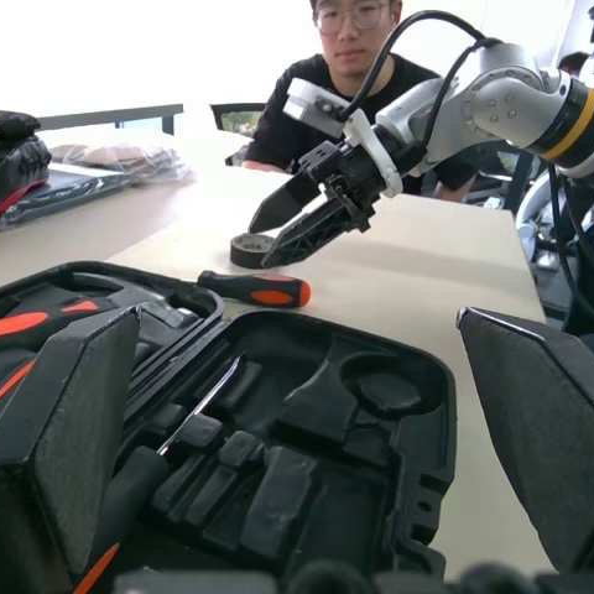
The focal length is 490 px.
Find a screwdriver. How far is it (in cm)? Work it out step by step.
Pixel: (145, 470)
Opposite edges: (130, 454), (165, 478)
Apparent size = sqrt((165 - 130)^2 + (478 - 454)^2) = 42 px
Physical size ≈ 1.8 cm
Distance = focal length * physical size / apparent size = 490 * 1.8 / 42 = 21.0 cm
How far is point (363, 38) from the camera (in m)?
0.87
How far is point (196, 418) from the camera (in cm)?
23.3
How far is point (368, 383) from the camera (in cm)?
27.9
